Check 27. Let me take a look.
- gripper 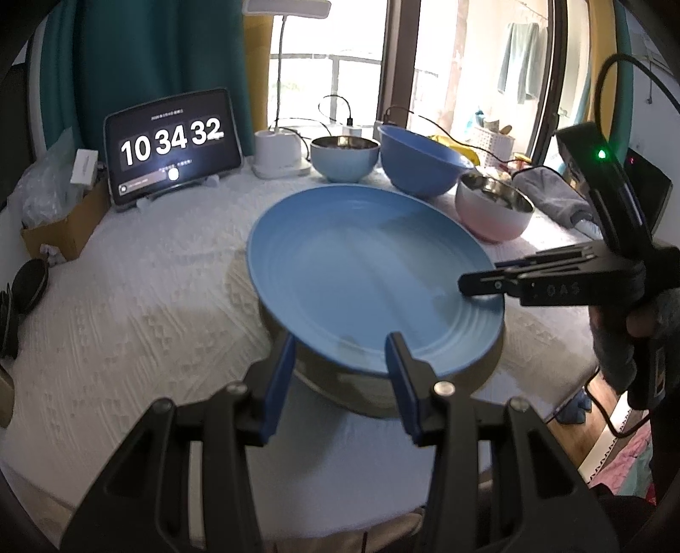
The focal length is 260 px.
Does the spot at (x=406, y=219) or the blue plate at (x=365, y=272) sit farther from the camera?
That's the spot at (x=406, y=219).
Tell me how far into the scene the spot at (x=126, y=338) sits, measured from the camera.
Around 166 mm.
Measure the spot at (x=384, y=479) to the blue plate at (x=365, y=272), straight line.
It's about 152 mm.
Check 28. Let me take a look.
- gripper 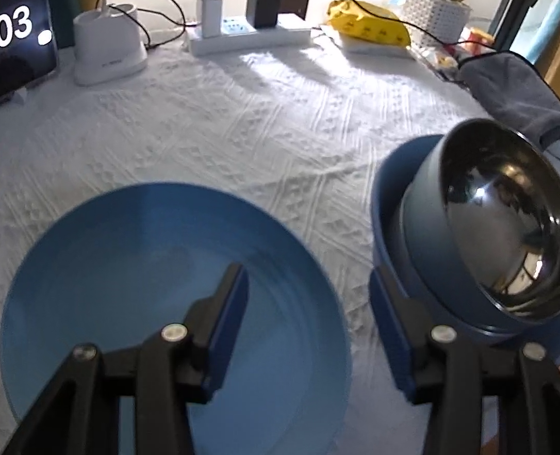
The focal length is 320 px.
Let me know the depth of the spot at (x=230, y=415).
153 mm.
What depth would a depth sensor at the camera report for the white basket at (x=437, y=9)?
Estimated at 386 mm.
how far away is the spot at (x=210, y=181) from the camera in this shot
Roughly 253 mm.
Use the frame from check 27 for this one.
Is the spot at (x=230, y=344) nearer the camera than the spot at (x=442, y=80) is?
Yes
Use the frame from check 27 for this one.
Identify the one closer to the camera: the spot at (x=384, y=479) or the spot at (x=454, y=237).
The spot at (x=384, y=479), by the look of it.
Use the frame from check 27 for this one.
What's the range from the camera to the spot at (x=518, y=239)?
Its depth is about 336 mm.
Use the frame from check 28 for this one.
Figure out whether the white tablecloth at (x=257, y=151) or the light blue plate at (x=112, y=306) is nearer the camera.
The light blue plate is in front.
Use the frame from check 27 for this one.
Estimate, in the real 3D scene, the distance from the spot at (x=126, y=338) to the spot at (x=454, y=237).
The distance is about 316 mm.
